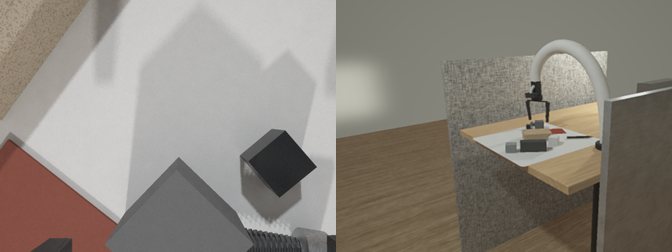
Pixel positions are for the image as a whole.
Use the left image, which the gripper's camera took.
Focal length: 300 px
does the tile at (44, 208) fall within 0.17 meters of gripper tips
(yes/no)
Yes
